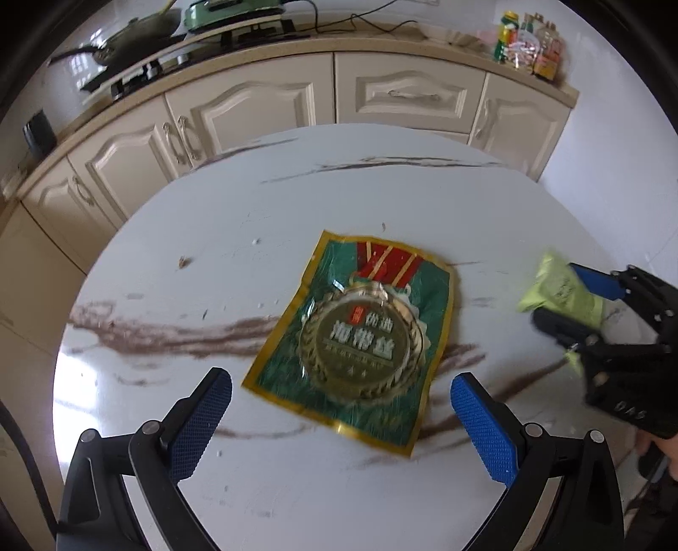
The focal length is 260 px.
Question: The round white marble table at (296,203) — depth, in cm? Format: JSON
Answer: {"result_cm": 26.0}

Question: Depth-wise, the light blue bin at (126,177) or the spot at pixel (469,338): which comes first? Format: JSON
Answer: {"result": null}

